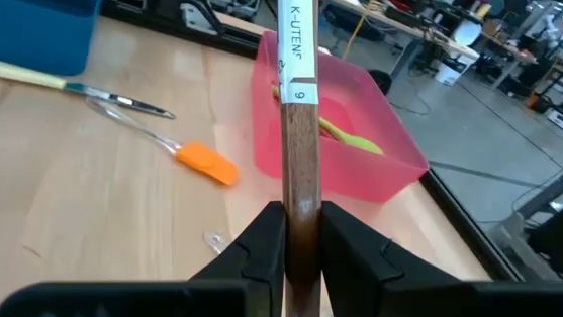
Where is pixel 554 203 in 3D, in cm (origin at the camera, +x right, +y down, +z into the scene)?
(173.8, 28.7, 214.5)

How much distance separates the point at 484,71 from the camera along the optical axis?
4.974 meters

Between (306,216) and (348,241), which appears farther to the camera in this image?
(306,216)

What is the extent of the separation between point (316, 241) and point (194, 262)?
0.163m

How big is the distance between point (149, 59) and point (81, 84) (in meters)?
0.119

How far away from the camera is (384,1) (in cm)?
250.0

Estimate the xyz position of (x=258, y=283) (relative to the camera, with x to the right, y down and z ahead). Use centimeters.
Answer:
(-0.4, 2.1, 5.6)

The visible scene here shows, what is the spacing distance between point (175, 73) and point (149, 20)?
4.71 inches

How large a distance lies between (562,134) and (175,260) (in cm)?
655.4

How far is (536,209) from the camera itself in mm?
2206

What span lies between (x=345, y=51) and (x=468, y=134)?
1548mm

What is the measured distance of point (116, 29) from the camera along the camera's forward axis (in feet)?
1.453

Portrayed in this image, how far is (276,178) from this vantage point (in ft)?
1.134

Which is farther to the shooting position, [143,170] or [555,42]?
[555,42]

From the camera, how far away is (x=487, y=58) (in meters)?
4.894

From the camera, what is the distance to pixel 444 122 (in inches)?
134.18

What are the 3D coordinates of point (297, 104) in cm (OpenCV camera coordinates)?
(0.5, -1.6, 10.0)

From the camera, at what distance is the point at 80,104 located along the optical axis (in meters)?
0.305

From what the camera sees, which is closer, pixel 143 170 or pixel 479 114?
pixel 143 170

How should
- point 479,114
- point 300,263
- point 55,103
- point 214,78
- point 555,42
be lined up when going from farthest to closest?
point 555,42 > point 479,114 > point 214,78 > point 55,103 > point 300,263

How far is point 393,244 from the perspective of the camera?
74 mm

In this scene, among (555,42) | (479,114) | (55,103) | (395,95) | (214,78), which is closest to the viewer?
(55,103)

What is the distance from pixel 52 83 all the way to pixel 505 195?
3132 millimetres
